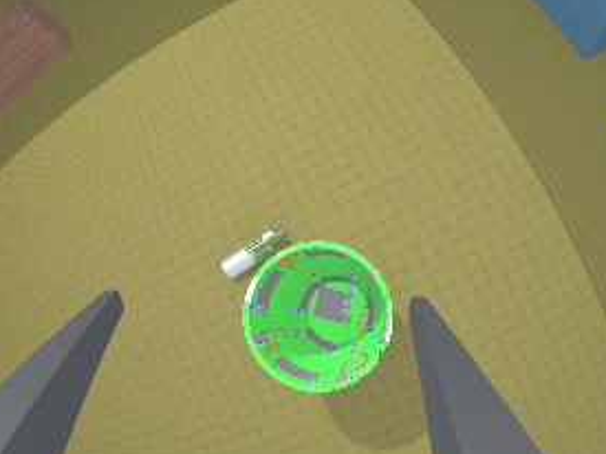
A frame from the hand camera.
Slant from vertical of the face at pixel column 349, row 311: 90 degrees
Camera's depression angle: 74 degrees
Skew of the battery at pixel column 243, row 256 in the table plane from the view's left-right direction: 31 degrees
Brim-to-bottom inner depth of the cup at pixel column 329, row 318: 4.5 inches
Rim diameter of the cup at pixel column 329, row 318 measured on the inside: 3.2 inches
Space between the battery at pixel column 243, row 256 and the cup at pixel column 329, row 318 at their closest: 1.6 inches
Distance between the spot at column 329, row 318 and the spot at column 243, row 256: 3.7 inches
